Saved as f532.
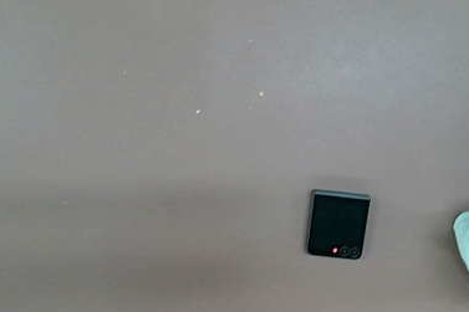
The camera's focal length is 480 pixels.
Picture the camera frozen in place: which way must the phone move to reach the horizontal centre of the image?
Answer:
left
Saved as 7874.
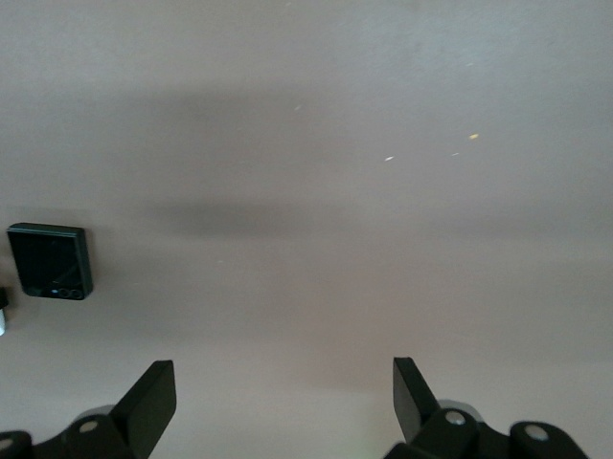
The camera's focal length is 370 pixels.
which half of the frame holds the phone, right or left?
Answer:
left
